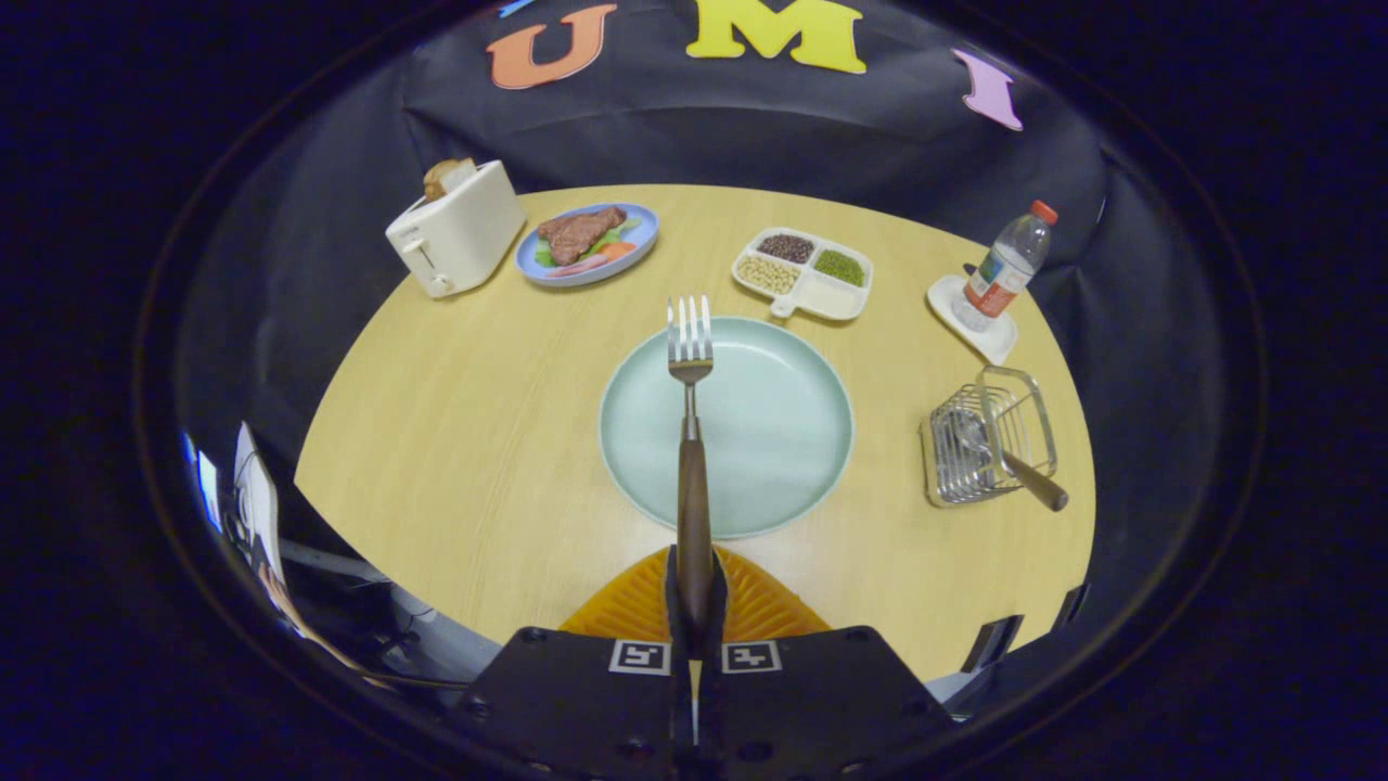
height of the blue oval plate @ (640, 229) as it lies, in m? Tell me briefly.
Its top is 0.033 meters up.
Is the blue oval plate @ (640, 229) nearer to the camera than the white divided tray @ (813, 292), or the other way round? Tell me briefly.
That would be the white divided tray.
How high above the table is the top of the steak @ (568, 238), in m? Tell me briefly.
It reaches 0.047 meters.
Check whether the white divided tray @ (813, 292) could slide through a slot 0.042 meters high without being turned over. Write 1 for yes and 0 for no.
1
